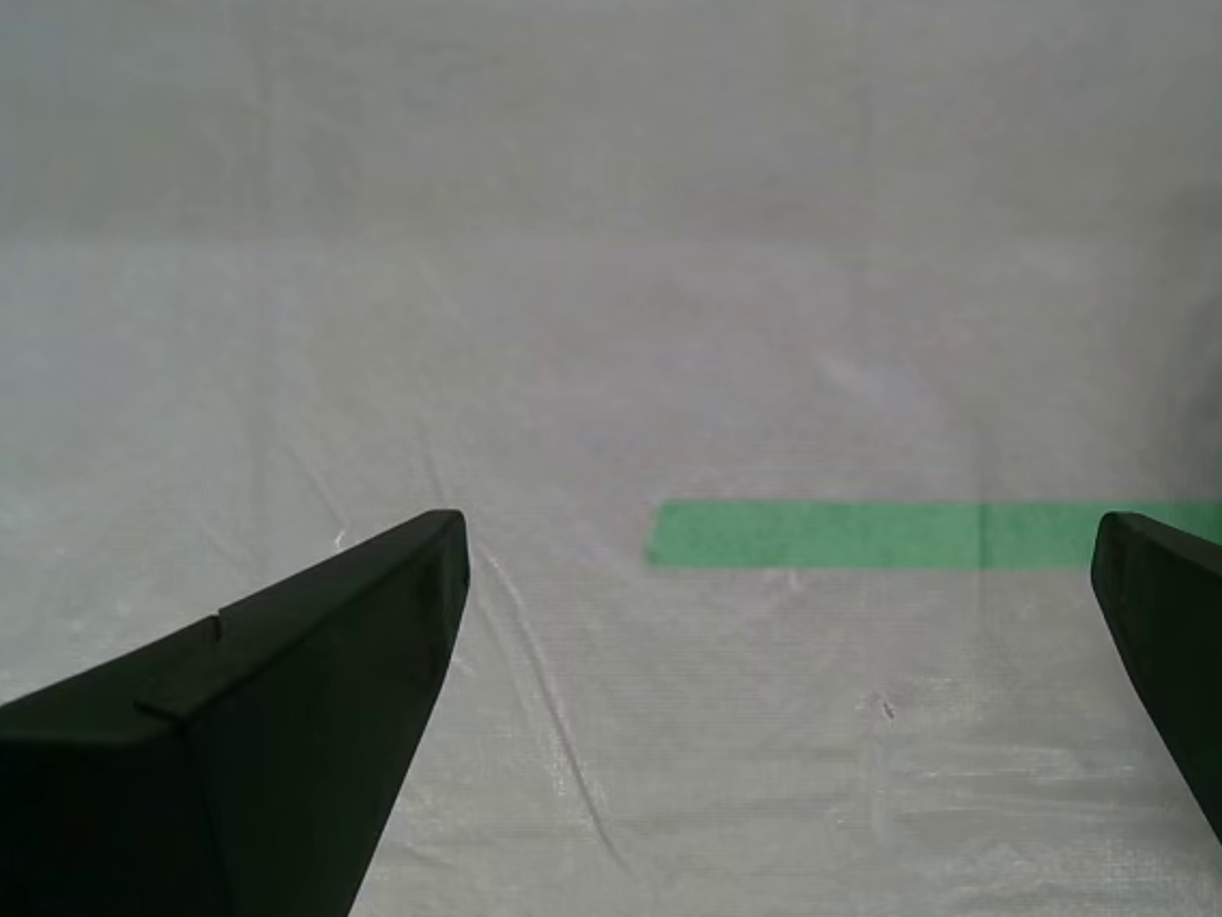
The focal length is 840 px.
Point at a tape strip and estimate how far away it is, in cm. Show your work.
Position in the image: (842, 535)
Endpoints: (948, 503), (948, 568)
Size in pixels = 568 - 503 = 65 px
True size ≈ 1.9 cm
Depth = focal length · true size / size in pixels = 840 · 1.9 / 65 = 24.6 cm
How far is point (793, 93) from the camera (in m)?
0.243
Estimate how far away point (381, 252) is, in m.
0.242
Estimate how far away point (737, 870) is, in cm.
23.9
